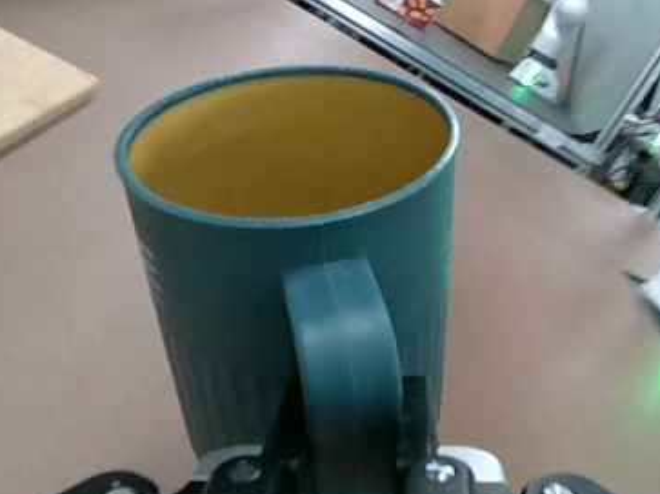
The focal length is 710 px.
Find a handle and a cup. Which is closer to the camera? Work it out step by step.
Handle: at (342, 329), depth ≈ 12.8 cm
Cup: at (290, 189), depth ≈ 21.0 cm
Comparison: 12.8 < 21.0
Answer: handle
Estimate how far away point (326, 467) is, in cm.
13.3
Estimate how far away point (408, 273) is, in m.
0.152
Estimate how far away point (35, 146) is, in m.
0.464
